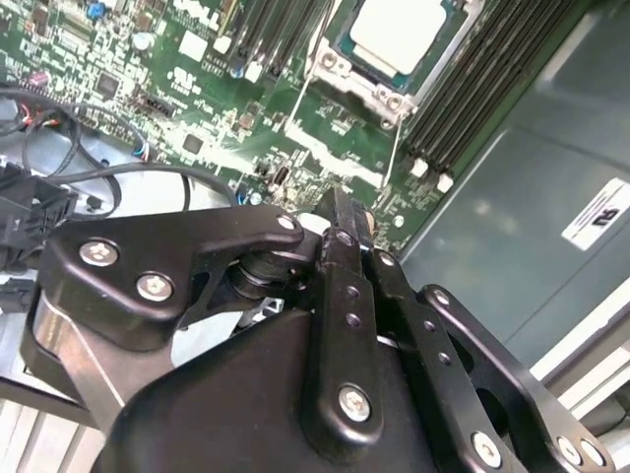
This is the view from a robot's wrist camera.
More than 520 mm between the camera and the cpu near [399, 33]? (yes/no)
No
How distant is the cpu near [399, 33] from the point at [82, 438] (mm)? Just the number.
428
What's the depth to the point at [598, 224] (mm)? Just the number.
157
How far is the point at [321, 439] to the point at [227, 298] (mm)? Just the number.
56
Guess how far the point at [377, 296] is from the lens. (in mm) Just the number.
111
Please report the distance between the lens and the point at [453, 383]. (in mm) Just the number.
79
